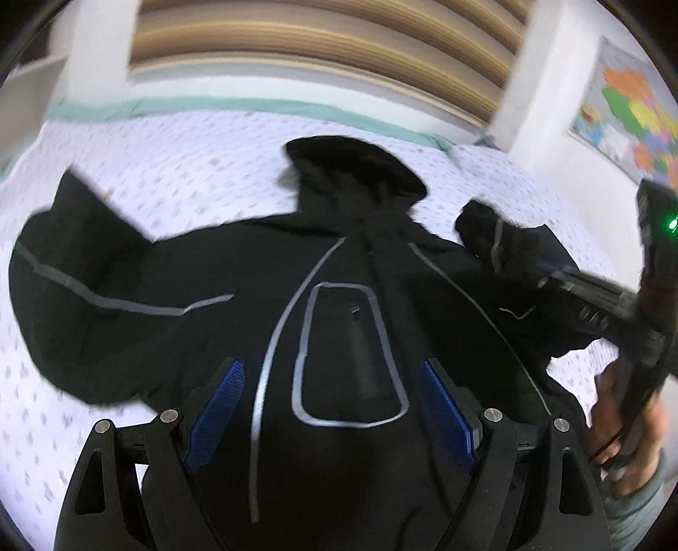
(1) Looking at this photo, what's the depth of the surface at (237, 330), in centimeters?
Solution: 23.7 cm.
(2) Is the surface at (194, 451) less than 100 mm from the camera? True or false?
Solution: True.
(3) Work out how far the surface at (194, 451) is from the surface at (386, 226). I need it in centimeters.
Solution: 41.4 cm.
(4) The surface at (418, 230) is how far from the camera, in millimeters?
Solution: 436 mm.
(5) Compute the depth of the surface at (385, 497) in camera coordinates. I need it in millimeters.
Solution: 166 mm.
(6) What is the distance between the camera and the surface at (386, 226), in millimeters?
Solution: 422 mm.
